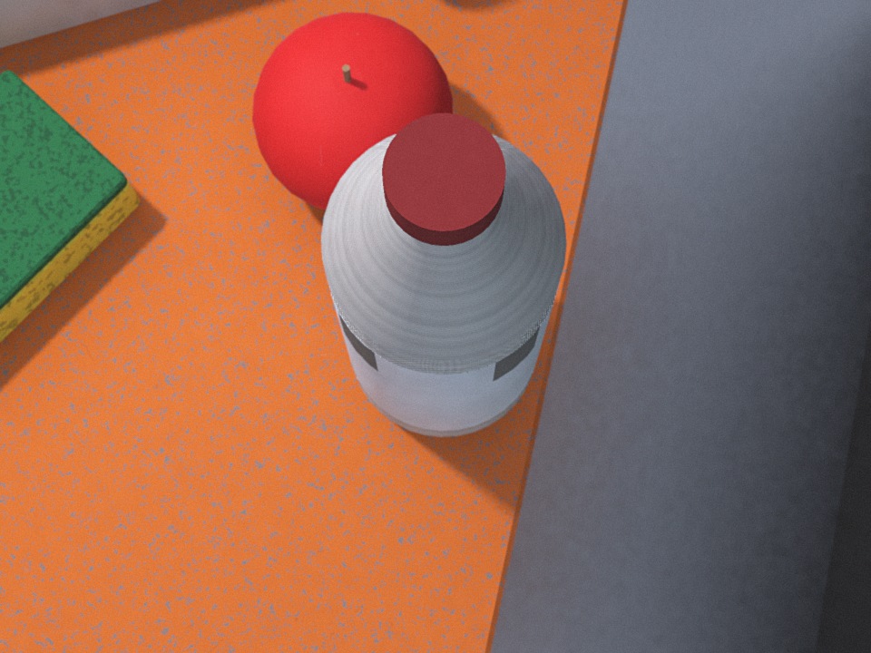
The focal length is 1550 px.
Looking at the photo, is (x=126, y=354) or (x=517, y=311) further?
(x=126, y=354)

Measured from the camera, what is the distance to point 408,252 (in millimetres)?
397

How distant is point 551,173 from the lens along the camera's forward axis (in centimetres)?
58.3

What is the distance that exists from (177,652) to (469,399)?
147 mm

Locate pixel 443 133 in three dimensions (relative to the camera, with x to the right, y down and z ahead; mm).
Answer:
(2, -47, 376)

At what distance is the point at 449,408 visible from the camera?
50.2 cm

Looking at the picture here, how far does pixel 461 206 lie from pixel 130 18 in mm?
273

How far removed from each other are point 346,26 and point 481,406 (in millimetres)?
139

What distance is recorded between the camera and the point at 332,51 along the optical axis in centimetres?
52.5

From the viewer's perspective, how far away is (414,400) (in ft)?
1.623

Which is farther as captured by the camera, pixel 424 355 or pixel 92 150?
pixel 92 150

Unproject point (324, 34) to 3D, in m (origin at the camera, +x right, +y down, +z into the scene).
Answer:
(-0.038, -0.100, 0.530)

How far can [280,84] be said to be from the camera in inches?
20.80

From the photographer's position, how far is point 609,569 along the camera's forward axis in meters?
1.460

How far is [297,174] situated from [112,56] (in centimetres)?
11.0

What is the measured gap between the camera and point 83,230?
0.556 m

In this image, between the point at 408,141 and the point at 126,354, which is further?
the point at 126,354

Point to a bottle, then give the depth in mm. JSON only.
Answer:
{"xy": [444, 272], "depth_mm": 399}
